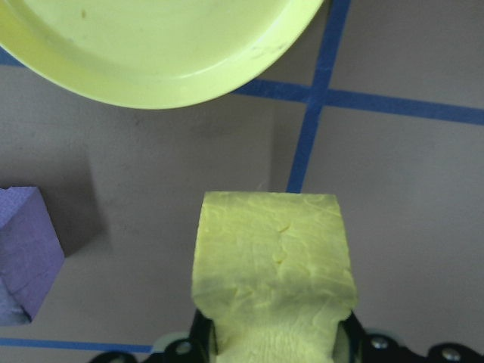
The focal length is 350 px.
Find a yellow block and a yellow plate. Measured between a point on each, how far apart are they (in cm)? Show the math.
Yellow block: at (273, 265), depth ≈ 12.7 cm
Yellow plate: at (151, 45), depth ≈ 18.3 cm
Difference in the image plane ≈ 11.8 cm
Depth difference = 18.3 − 12.7 = 5.6 cm
Distance = √(difference in the image plane² + depth difference²) = √(11.8² + 5.6²) = 13.1 cm
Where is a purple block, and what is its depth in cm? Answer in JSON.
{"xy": [23, 257], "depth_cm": 20.5}
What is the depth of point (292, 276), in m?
0.124
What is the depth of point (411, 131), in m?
0.218
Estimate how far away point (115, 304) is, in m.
0.280
